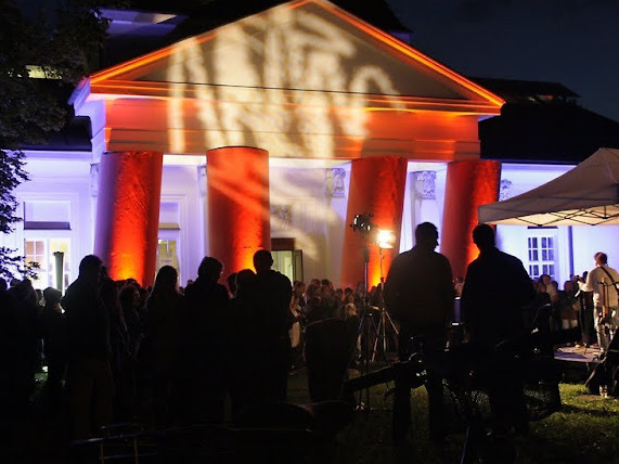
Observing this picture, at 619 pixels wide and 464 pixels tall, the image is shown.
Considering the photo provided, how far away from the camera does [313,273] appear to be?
90.6 feet

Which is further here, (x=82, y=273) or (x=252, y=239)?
(x=252, y=239)

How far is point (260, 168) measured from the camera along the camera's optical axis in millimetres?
21309

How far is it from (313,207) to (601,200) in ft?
49.6

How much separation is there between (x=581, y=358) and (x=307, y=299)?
18.8 feet

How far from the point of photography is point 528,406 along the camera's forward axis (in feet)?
11.7

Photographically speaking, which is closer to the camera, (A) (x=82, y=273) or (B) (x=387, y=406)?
(A) (x=82, y=273)

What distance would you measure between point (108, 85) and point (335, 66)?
6011 mm

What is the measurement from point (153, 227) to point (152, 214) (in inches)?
12.1

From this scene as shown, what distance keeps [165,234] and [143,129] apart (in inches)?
223

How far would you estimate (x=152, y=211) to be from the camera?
20775 mm

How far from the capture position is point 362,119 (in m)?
23.4

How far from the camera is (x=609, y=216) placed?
16.8m

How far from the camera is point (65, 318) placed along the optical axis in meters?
8.02

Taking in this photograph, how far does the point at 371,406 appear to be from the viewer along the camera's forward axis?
1137cm

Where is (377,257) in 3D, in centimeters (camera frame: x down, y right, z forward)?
(65, 174, 2281)

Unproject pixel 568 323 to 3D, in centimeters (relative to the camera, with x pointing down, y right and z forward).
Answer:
(227, 643, 2232)

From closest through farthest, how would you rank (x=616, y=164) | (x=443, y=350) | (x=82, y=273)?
1. (x=443, y=350)
2. (x=82, y=273)
3. (x=616, y=164)

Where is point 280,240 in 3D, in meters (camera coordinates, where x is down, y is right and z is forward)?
(0.25, -0.90, 27.28)

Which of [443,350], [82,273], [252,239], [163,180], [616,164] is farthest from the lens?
[163,180]

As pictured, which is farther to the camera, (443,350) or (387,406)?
(387,406)

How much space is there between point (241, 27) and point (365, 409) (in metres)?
13.9

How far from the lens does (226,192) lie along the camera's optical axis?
20975 mm
